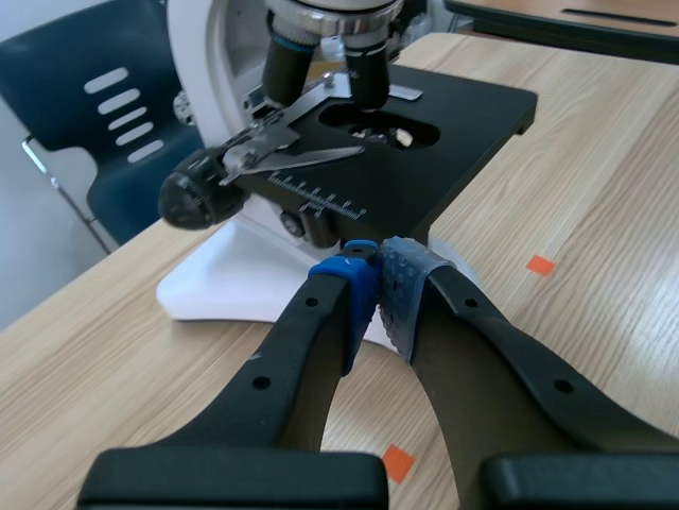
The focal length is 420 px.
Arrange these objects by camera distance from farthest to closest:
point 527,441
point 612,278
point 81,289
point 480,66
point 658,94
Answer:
point 480,66 → point 658,94 → point 81,289 → point 612,278 → point 527,441

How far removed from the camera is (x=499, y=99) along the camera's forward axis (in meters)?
0.23

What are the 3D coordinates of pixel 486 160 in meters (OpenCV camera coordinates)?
(0.072, -0.051, 0.207)

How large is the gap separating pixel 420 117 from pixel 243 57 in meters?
0.13

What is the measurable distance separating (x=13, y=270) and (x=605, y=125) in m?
1.34

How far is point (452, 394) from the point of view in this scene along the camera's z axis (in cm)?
9.6

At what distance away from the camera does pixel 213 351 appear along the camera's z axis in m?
0.37

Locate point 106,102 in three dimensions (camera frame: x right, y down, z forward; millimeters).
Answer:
(-617, -418, 1080)

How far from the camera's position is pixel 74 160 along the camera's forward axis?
3.580 ft

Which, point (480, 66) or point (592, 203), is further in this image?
point (480, 66)

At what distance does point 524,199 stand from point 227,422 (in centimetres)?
43.1

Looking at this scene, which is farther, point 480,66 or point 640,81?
point 480,66

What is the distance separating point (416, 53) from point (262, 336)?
56.0 cm

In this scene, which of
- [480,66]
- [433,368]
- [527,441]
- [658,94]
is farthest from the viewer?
[480,66]

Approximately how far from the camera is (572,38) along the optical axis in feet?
2.20

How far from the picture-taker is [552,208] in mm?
415

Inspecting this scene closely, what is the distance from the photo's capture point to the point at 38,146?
1.02 m

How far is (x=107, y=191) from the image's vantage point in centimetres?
114.0

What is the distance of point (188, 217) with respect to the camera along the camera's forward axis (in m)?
0.30

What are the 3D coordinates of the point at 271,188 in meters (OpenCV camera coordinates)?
(-0.038, -0.039, 0.219)

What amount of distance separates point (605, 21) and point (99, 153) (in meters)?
1.18

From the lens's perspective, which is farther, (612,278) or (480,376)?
(612,278)

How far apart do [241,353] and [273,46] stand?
0.25 m
